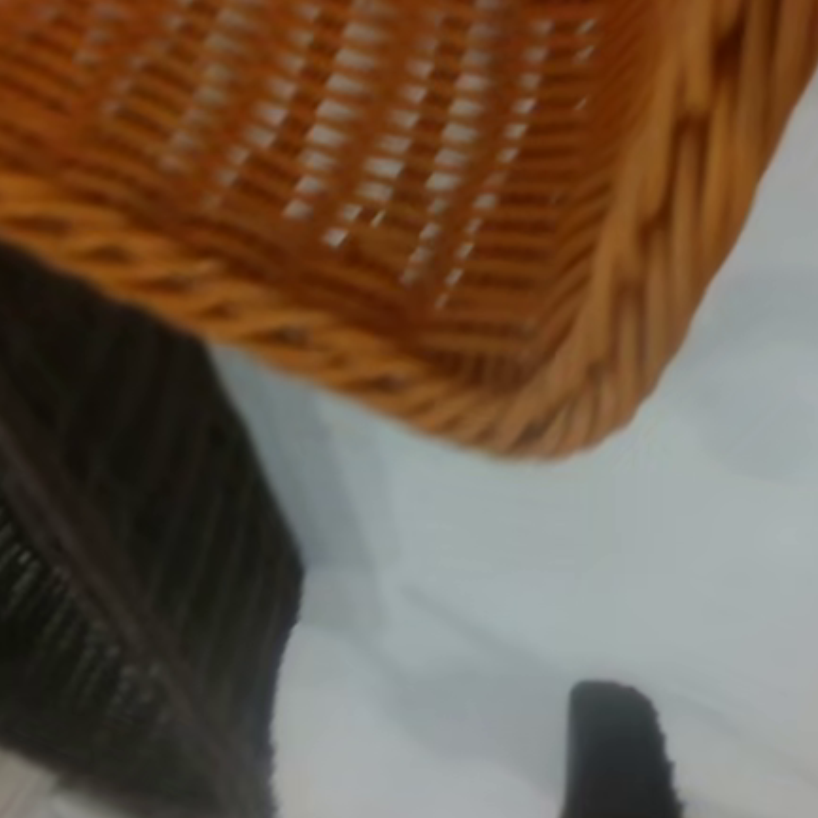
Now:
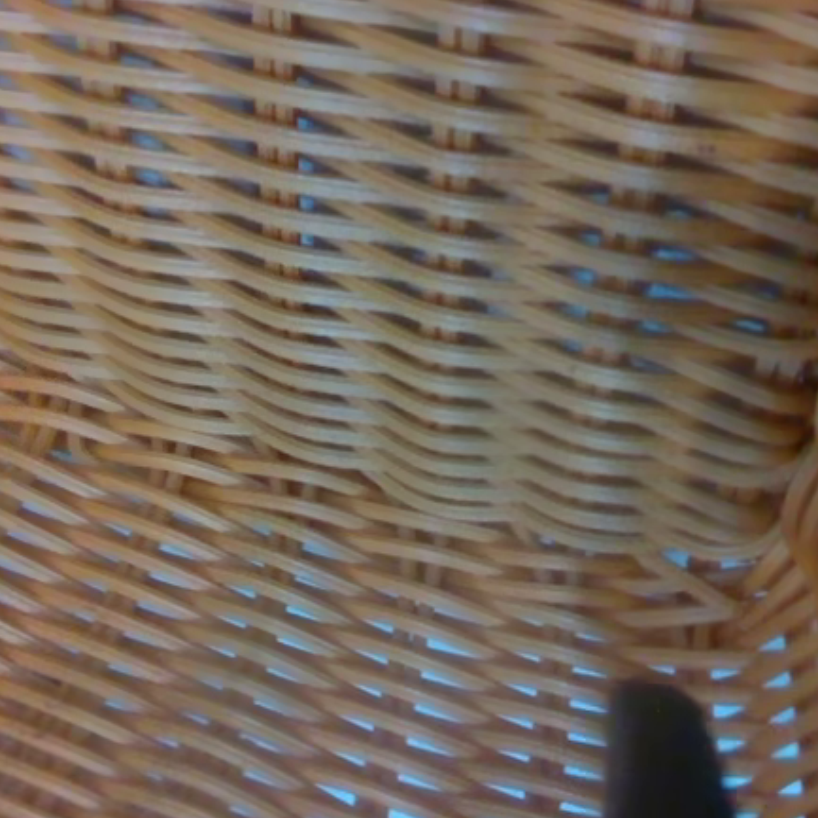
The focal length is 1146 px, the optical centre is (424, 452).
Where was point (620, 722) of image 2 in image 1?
on the gripper
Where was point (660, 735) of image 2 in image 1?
on the gripper
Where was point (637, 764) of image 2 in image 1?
on the gripper
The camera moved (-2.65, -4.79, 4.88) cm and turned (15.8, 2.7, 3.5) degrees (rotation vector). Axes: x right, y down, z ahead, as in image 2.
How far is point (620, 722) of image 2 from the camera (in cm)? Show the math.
Match in image 1: it moves with the camera, so can't triangulate
Depth ≈ 11.5 cm
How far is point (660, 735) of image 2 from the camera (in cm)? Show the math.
Match in image 1: it moves with the camera, so can't triangulate
Depth ≈ 10.9 cm
